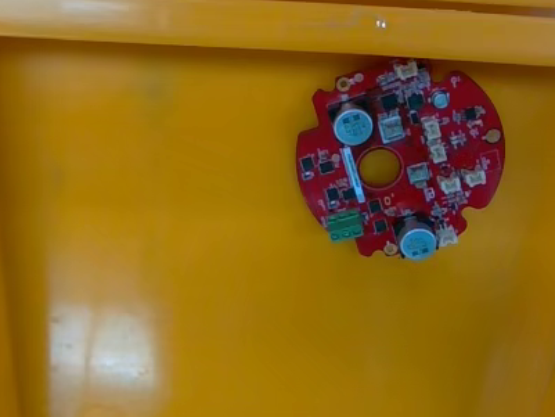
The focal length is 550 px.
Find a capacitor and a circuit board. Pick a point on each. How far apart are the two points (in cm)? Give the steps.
Capacitor: at (350, 123), depth ~ 22.6 cm
Circuit board: at (447, 146), depth ~ 24.0 cm
Offset in the image plane ~ 4.7 cm
Depth offset = 24.0 - 22.6 = 1.4 cm
Distance = sqrt(offset in the image plane**2 + depth offset**2) = sqrt(4.7**2 + 1.4**2) = 4.9 cm
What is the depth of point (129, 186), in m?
0.258
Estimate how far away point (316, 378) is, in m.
0.302
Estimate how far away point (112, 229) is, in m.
0.267
